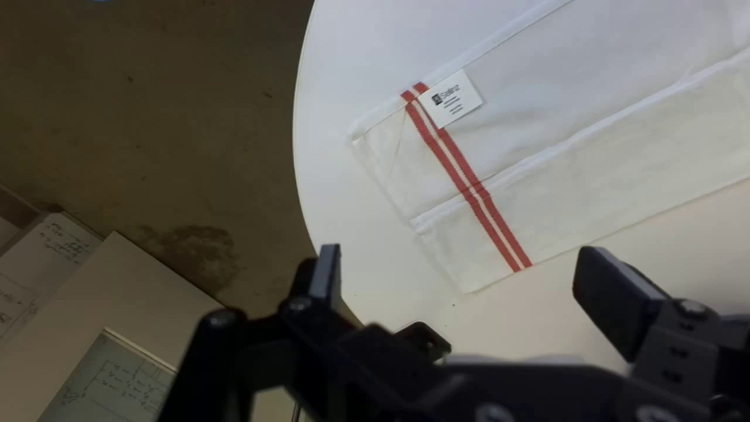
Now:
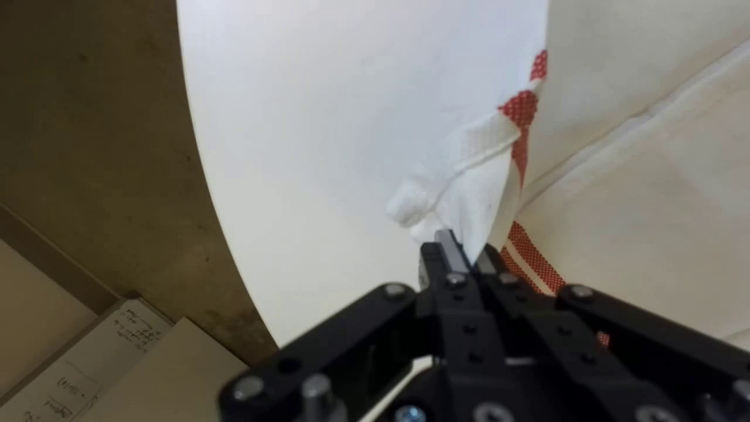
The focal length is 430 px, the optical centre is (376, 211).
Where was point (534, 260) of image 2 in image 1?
[483, 207]
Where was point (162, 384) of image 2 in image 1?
[100, 293]
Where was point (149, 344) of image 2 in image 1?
[79, 256]
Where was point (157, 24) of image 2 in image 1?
out of view
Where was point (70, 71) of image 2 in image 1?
out of view
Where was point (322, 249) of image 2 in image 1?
[363, 195]
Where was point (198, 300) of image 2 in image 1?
[130, 216]
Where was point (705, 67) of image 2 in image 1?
[574, 125]
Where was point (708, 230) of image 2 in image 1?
[564, 197]
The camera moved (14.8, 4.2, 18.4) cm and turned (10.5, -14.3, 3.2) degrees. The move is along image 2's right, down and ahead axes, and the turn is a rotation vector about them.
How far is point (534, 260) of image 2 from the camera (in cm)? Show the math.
Same point in image 1: (483, 207)
Lens distortion: small
Without the rotation = (483, 207) rotated by (-10.5, 14.3, -3.2) degrees = (612, 281)
Shift in x = 612 - 534 = 78 px
Pixels from centre = 612 - 376 = 236 px
Depth = (focal length * move right - pixels from centre * move ahead) / shift = (430 * 14.8 - 236 * 18.4) / 78 = (6364 - 4342.4) / 78 = 2021.6 / 78 = 25.9 cm
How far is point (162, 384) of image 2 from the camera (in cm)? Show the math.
Same point in image 1: (100, 293)
Lens distortion: small
Without the rotation = (100, 293) rotated by (-10.5, 14.3, -3.2) degrees = (230, 376)
Shift in x = 230 - 162 = 68 px
Pixels from centre = 230 - 376 = -146 px
Depth = (focal length * move right - pixels from centre * move ahead) / shift = (430 * 14.8 - (-146) * 18.4) / 68 = (6364 - (-2686.4)) / 68 = 9050.4 / 68 = 133.1 cm
